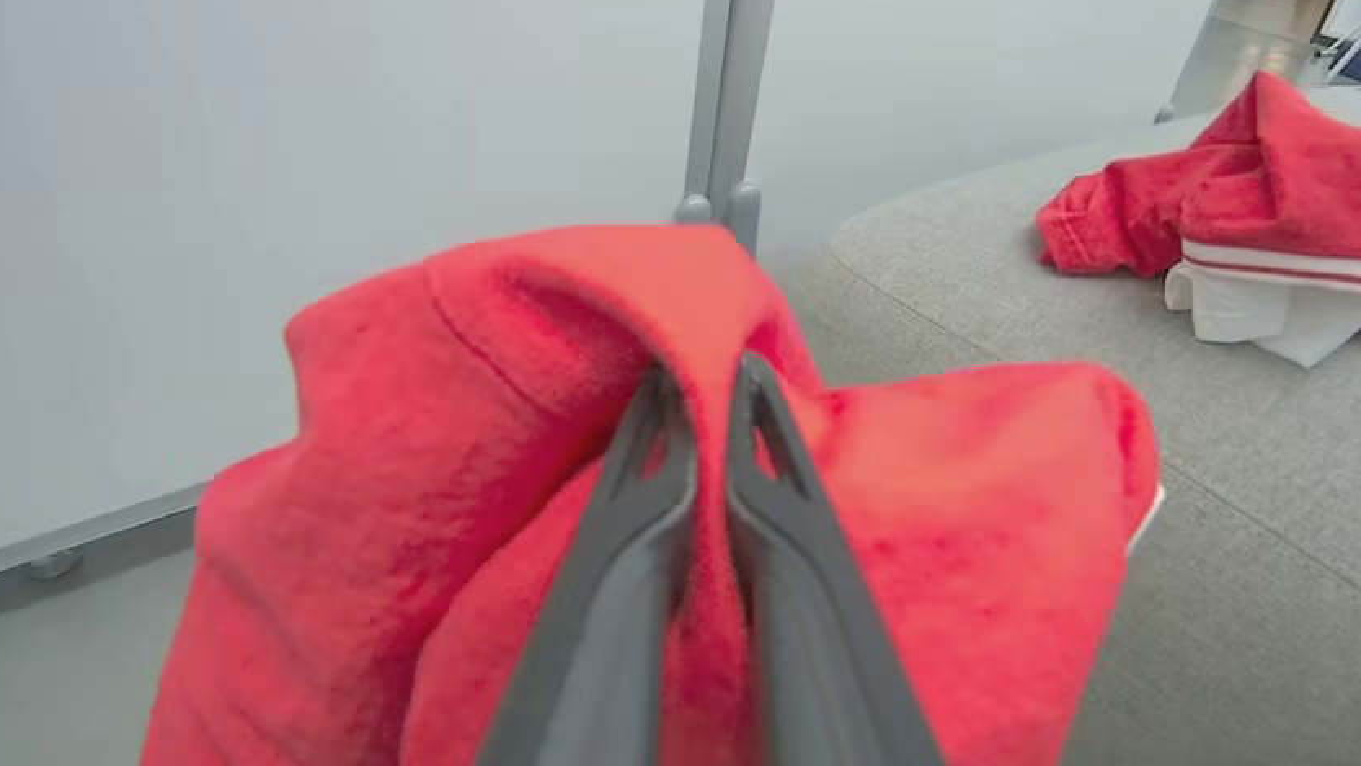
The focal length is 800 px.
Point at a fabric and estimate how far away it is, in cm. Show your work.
Pixel: (1275, 211)
Edges: (1193, 323), (1303, 95)
Size in the image = √((1303 - 1193)² + (323 - 95)²) = 253 px
Physical size ≈ 12.0 cm
Depth = focal length × physical size / size in the image = 800 × 12.0 / 253 = 37.9 cm
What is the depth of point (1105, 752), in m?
0.387
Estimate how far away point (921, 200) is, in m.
0.557
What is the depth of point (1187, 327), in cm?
42.1
